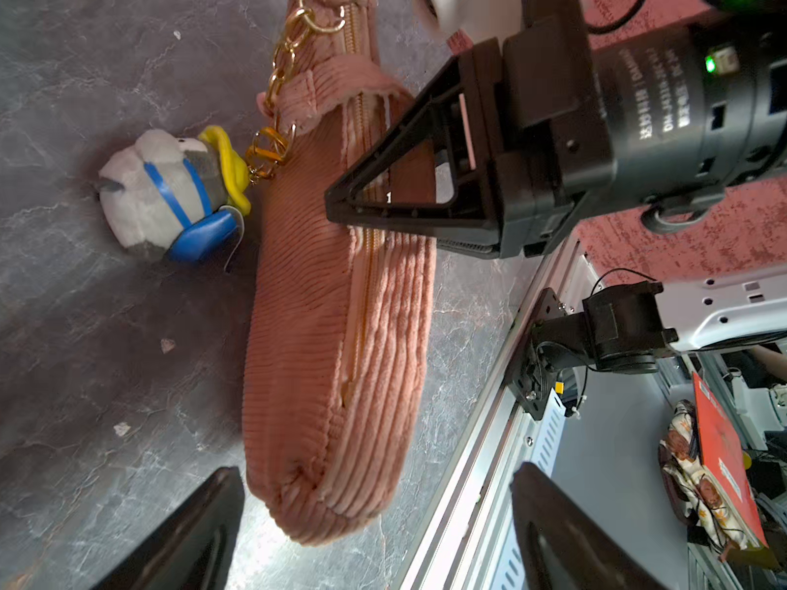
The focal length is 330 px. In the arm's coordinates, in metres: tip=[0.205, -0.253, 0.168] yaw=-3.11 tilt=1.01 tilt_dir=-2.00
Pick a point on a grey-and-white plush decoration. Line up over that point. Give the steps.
Grey-and-white plush decoration: pixel (163, 195)
Spot straight below the gripper: (307, 468)
Gap right in the picture ≈ -0.071 m
Gap up in the picture ≈ 0.128 m
Picture right, in the arm's axes = (cos(yaw), sin(yaw)) = (cos(-3.11), sin(-3.11)) = (-1.000, -0.032)
Picture up, in the arm's axes = (-sin(yaw), cos(yaw)) = (0.032, -1.000)
Move = gap right × picture right + gap up × picture up = -0.071 × (-1.000, -0.032) + 0.128 × (0.032, -1.000) = (0.075, -0.126) m
Target = tip + move = (0.205, -0.253) + (0.075, -0.126) = (0.280, -0.379) m
Distance to move = √(0.075² + (-0.126)²) = 0.147 m
Lined up before moving (within 0.02 m)? 0.147 ≥ 0.02, so no
